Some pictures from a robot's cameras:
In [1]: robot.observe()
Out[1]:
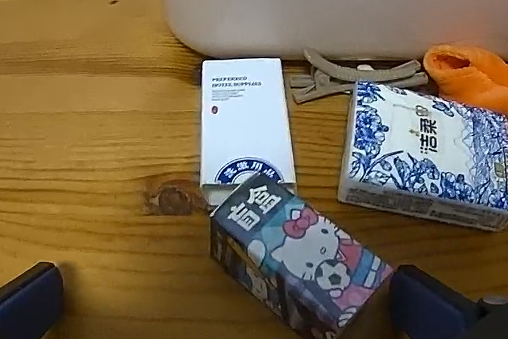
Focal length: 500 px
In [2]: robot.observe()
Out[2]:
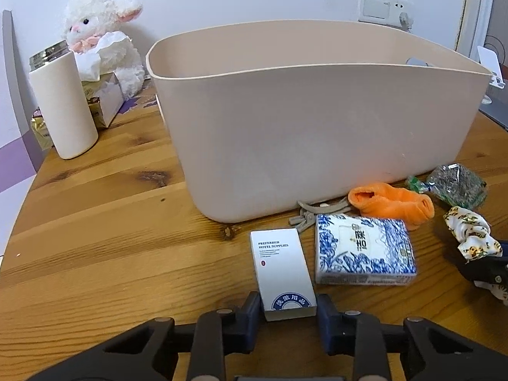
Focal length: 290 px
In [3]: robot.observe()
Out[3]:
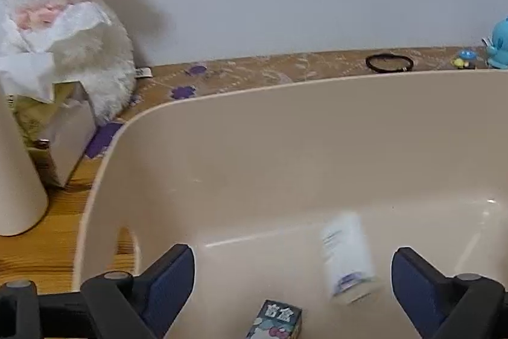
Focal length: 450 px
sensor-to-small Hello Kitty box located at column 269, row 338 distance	23.8 centimeters
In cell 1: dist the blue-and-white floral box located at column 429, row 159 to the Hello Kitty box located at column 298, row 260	6.1 centimeters
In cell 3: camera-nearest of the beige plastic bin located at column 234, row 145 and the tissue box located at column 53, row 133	the beige plastic bin
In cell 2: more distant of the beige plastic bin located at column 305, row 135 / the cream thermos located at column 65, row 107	the cream thermos
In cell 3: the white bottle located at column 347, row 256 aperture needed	3.4 centimeters
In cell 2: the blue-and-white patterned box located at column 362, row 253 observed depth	17.2 centimeters
